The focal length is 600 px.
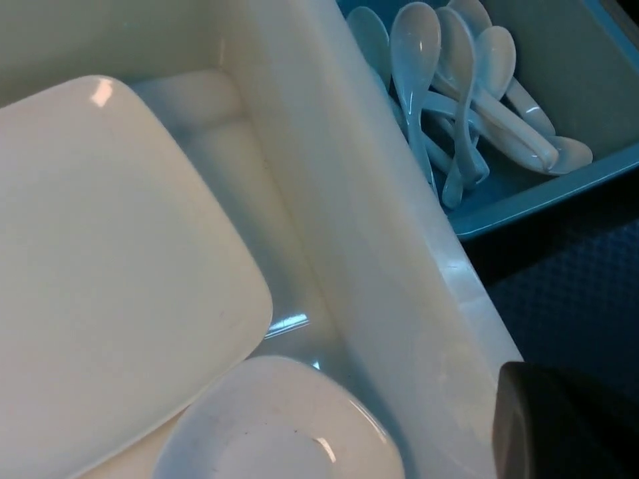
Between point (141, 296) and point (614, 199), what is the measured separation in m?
0.354

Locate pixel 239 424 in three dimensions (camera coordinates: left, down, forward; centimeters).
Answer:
(4.7, 10.8, 35.0)

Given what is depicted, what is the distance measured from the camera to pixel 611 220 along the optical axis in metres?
0.454

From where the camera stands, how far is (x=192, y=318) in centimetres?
38.3

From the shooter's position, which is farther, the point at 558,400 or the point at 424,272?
the point at 424,272

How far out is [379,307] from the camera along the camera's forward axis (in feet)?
1.075

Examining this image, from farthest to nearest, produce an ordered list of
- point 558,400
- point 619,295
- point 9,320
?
point 619,295 → point 9,320 → point 558,400

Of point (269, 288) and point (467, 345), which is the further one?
point (269, 288)

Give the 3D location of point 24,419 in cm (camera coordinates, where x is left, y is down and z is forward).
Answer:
(17.0, 10.4, 34.6)

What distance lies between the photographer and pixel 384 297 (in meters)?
0.318

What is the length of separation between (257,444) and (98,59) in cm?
28.3

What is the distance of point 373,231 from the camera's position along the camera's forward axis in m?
0.309

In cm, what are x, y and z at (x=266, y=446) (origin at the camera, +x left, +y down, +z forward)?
(3.1, 12.2, 35.4)

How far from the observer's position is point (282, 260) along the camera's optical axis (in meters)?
0.410

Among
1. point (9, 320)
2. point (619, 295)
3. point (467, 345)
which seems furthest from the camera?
point (619, 295)

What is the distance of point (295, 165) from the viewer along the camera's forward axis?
38.5cm

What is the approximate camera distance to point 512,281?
422mm

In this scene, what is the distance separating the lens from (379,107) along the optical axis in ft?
0.995

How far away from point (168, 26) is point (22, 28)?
0.093 meters

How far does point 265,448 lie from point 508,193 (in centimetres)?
25.7

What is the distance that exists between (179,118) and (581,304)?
0.318 meters

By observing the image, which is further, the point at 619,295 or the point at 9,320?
the point at 619,295

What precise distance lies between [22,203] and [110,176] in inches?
2.28
